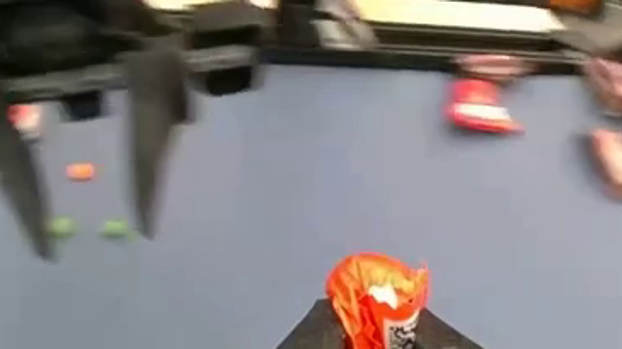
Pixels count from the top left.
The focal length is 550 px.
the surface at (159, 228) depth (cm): 40.2
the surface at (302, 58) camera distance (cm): 59.0
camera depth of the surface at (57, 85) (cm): 25.0
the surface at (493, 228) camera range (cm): 44.5
